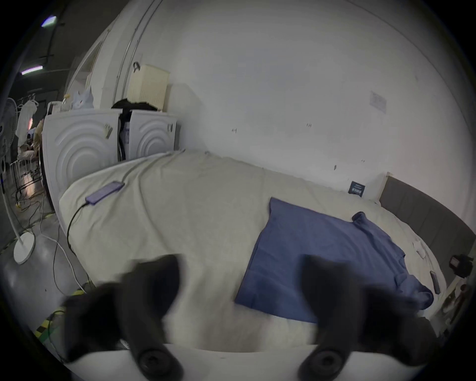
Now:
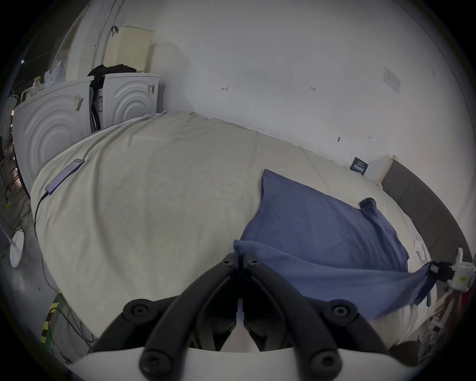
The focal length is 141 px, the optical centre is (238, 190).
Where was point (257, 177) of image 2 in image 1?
[266, 203]
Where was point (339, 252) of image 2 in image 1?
[331, 250]
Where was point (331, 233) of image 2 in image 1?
[324, 238]
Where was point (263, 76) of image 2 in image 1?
[266, 118]
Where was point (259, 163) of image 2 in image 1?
[267, 193]
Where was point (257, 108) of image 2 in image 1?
[262, 147]
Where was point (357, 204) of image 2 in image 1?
[350, 218]
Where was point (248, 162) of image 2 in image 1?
[258, 192]
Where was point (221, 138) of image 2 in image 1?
[234, 174]
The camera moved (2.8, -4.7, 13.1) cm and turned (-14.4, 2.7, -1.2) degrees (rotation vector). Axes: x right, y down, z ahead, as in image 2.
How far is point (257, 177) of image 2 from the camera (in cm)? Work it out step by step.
In image 1: (266, 203)
Lens distortion: small
Without the rotation = (266, 203) rotated by (14.4, -2.7, 1.2) degrees = (259, 168)
Shift in y = 168 - 177 = -9 px, too small to triangulate
Depth by eye ≈ 39.5 cm
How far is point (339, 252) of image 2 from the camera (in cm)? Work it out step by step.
In image 1: (331, 250)
Lens distortion: too large to triangulate
Depth by eye ≈ 23.6 cm
